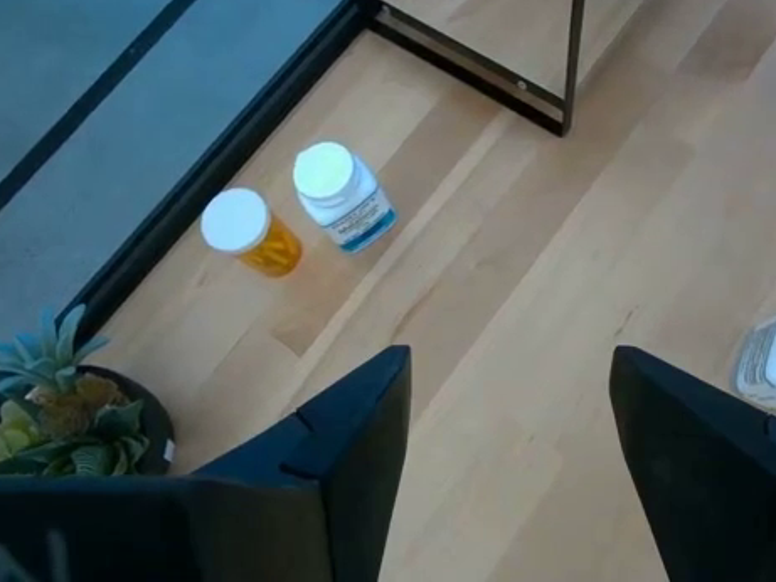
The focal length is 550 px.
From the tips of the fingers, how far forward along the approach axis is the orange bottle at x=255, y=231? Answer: Around 24.3 cm
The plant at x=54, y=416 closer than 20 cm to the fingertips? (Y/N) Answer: N
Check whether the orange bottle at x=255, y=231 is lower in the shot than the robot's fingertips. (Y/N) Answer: N
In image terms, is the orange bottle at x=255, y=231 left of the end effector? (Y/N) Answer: Y
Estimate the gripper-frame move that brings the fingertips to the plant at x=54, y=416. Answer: Left by 23.3 cm, down by 11.3 cm, forward by 15.6 cm
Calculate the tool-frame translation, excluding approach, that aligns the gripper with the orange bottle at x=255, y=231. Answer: Left by 14.3 cm, down by 3.2 cm
